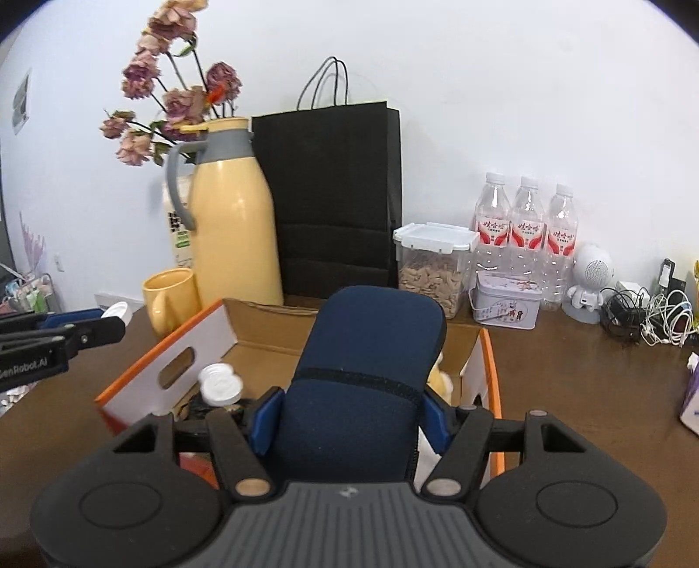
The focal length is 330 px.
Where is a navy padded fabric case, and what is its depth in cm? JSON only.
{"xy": [353, 401], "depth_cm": 12.3}
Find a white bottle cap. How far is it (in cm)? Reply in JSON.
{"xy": [496, 178], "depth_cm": 46.6}
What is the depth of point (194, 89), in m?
0.385
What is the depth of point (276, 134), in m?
0.482
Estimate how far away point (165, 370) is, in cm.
31.2
